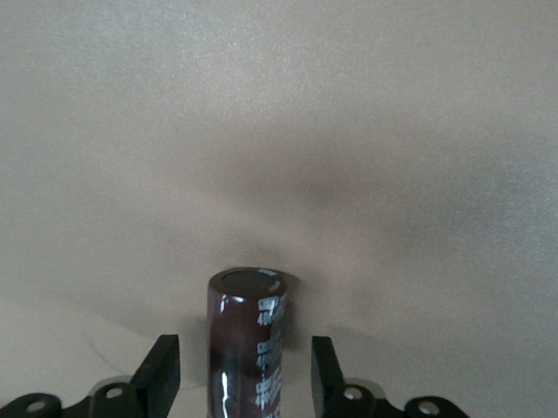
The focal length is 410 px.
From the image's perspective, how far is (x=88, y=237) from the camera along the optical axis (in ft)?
0.557

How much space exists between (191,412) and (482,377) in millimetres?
127

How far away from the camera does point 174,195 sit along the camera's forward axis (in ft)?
0.532

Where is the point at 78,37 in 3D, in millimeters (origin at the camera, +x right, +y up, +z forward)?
(-76, 65, 152)

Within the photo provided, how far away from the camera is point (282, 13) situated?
0.144 metres

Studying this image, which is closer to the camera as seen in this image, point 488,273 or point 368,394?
point 368,394

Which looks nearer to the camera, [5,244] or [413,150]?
[413,150]

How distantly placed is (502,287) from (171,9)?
0.162 m

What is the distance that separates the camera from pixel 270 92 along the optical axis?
15.0 cm

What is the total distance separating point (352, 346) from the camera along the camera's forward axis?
16.9 cm

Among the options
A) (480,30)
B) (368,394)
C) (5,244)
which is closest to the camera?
(368,394)

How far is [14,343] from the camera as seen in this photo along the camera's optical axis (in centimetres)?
18.5

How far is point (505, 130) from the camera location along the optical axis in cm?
14.5

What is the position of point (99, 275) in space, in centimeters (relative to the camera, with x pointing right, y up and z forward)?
(-7.8, -2.9, 17.3)

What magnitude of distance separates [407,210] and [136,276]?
0.374 feet

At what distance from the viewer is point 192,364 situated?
17.8 cm

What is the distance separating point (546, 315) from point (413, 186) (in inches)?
2.89

